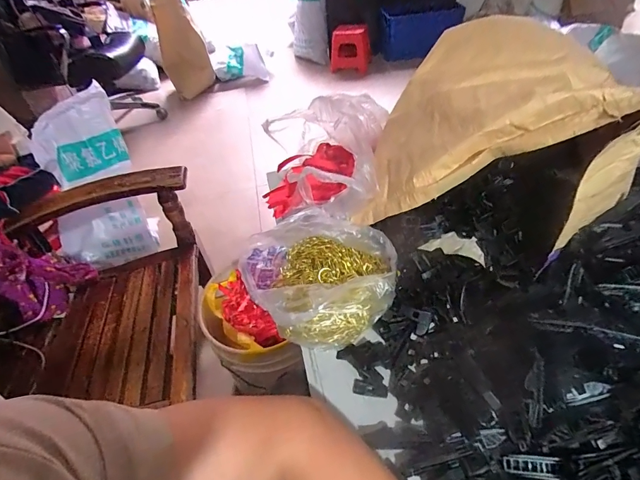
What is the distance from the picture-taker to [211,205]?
5.790 ft

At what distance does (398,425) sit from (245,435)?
0.191 m

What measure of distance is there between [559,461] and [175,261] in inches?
37.19

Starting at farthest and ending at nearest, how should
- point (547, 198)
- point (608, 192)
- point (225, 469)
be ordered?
point (547, 198) > point (608, 192) > point (225, 469)

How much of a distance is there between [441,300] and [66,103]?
1389 millimetres

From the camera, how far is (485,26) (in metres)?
0.657

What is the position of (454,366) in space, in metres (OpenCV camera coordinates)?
(0.170, 0.160, 0.465)

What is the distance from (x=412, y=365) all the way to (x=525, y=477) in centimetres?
15.9

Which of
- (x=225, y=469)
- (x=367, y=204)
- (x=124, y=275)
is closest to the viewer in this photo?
(x=225, y=469)

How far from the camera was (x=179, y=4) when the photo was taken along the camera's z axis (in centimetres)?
232.9

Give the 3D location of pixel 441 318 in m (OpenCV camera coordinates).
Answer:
(0.172, 0.111, 0.520)

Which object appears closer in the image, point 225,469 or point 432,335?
point 225,469

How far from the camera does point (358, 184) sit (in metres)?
0.588

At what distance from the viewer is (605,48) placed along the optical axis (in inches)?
52.72

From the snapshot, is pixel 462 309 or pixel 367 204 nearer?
pixel 462 309

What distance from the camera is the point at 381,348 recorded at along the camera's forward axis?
1.638ft

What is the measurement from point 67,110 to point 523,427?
154.2cm

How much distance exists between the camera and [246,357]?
0.764 metres

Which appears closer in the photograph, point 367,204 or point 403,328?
point 403,328

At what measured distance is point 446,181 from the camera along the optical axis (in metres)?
0.505

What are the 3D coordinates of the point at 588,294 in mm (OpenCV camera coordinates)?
(321, 65, 439)

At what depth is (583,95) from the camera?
0.425 meters

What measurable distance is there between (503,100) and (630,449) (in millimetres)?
395
